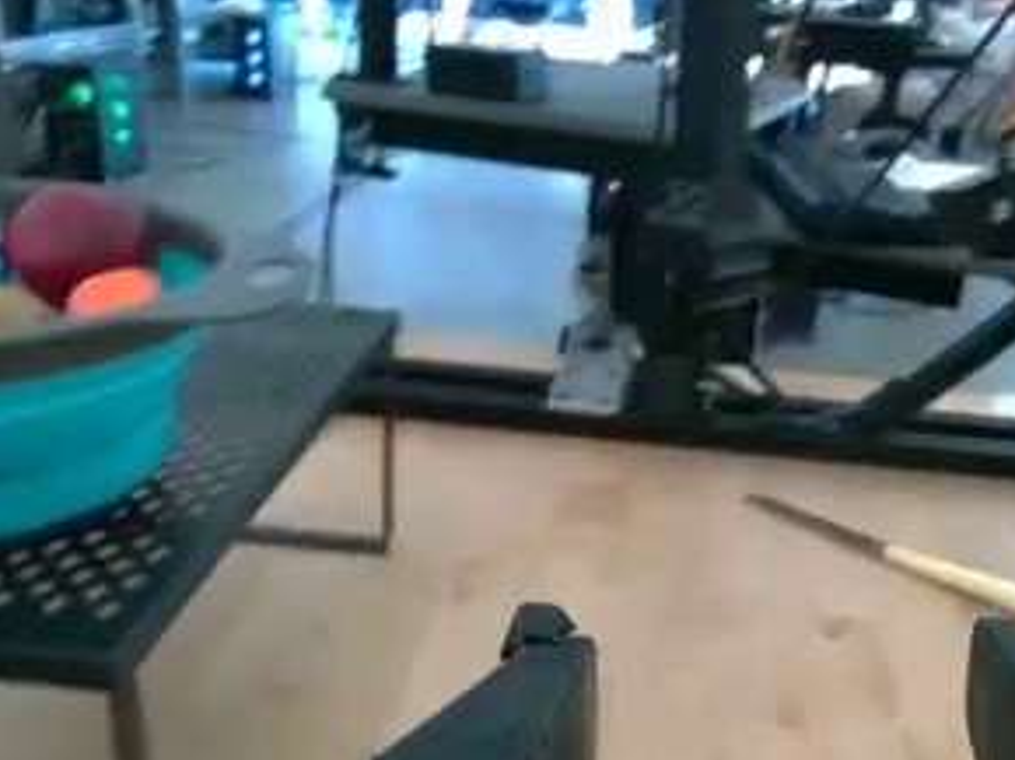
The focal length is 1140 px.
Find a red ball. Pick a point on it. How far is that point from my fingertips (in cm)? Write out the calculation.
Where the fingertips would meet: at (779, 661), depth: about 11.0 cm
Red ball: at (78, 236), depth: about 39.2 cm
Forward = object depth - fingertip depth = 39.2 - 11.0 = 28.2 cm
Right of the fingertips: about -21.8 cm
Down from the fingertips: about -9.8 cm
Distance = sqrt(forward^2 + right^2 + down^2) = sqrt(28.2^2 + (-21.8)^2 + (-9.8)^2) = 37.0 cm
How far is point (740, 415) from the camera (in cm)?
82.5
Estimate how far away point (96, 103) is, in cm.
453.4
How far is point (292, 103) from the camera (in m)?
5.545
